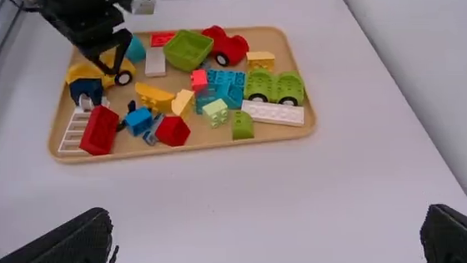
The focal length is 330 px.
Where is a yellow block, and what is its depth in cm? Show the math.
Pixel: (155, 98)
Edges: (138, 94), (171, 105)
Span in pixels = √((171 - 138)² + (105 - 94)²) = 35 px
Real span ≈ 5.1 cm
Depth = focal length · real span / span in pixels = 330 · 5.1 / 35 = 48.1 cm
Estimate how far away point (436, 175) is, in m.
0.472
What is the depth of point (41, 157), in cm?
43.0
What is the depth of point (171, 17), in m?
0.661
